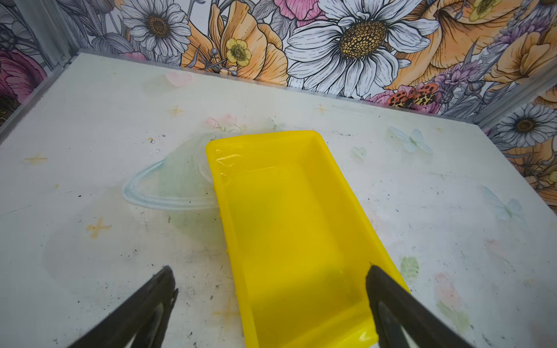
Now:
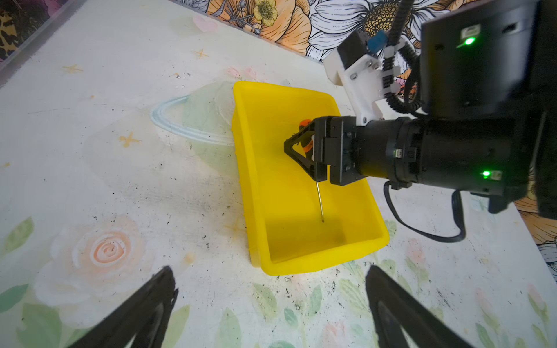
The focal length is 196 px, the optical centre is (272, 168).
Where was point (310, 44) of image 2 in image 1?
[289, 75]
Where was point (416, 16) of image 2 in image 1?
[392, 30]
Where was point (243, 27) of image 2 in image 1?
[219, 71]
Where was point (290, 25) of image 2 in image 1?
[265, 62]
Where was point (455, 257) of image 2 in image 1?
[495, 286]
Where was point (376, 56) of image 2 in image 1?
moved
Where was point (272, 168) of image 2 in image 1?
[264, 224]
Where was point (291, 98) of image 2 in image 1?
[273, 143]
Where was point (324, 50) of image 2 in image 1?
[304, 77]
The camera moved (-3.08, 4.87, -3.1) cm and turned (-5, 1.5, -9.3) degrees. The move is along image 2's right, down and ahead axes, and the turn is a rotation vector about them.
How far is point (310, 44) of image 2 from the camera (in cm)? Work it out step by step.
In image 1: (289, 75)
Lens distortion: small, but non-square pixels can throw off triangulation
Estimated depth ≈ 52.4 cm
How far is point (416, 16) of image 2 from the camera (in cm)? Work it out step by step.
In image 1: (392, 30)
Lens distortion: small, but non-square pixels can throw off triangulation
Estimated depth ≈ 45.8 cm
